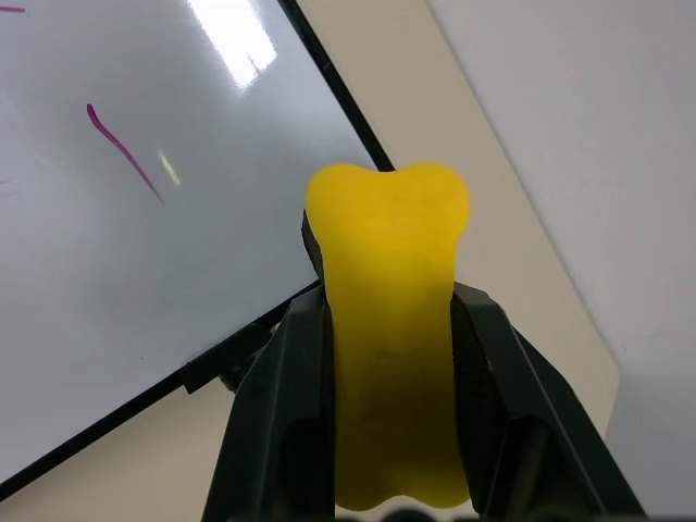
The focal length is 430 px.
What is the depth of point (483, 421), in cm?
6.8
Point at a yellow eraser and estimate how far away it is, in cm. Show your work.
Pixel: (387, 228)
Edges: (387, 173), (391, 497)
Apparent span = √((391 - 387)² + (497 - 173)²) = 324 px
True span ≈ 6.3 cm
Distance = focal length · true span / apparent span = 430 · 6.3 / 324 = 8.4 cm
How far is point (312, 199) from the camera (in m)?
0.086
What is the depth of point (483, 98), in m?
0.375
